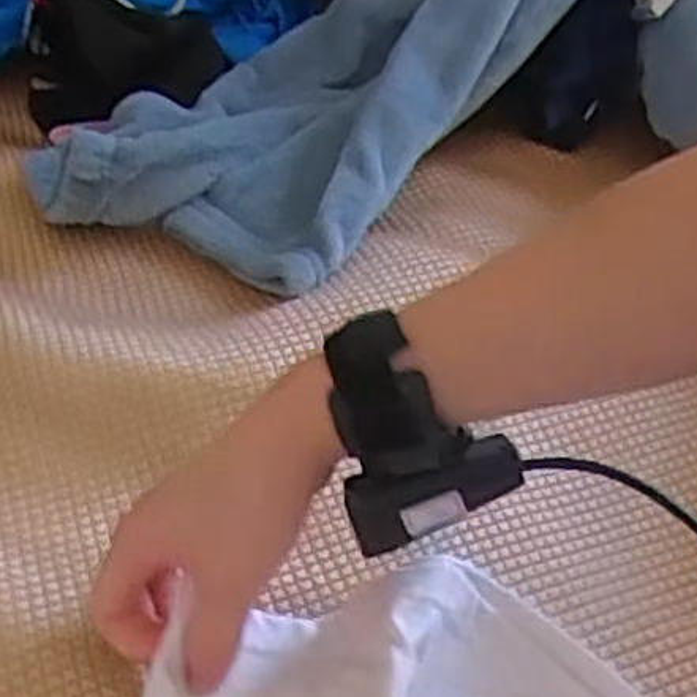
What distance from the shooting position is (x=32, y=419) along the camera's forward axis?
0.53 m

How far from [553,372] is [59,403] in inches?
10.71

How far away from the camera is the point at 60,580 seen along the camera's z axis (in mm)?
483

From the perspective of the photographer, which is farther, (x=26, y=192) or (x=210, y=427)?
(x=26, y=192)

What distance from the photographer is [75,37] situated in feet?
2.35

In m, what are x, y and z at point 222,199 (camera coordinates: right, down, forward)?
(-0.077, -0.091, 0.645)

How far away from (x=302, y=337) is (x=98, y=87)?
272mm

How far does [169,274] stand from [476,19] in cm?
25.4

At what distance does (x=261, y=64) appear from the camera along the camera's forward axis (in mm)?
722

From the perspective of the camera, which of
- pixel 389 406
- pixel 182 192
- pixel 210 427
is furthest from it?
pixel 182 192

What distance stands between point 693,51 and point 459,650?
44.0 centimetres

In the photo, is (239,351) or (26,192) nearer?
(239,351)

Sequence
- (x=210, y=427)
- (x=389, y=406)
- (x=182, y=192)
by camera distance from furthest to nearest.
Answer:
(x=182, y=192) > (x=210, y=427) > (x=389, y=406)

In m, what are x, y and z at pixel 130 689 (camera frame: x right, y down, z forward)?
(-0.089, 0.139, 0.446)

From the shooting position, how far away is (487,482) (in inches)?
16.30

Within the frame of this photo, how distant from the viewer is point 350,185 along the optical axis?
630 millimetres

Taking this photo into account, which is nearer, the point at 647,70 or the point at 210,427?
the point at 210,427

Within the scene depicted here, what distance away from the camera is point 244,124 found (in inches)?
26.25

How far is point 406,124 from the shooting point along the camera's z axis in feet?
2.14

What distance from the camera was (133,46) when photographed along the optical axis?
696mm

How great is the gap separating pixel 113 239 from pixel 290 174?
0.12 m

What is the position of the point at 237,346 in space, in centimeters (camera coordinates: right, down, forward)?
(-5.8, -0.1, 56.7)

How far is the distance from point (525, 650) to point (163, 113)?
0.40m
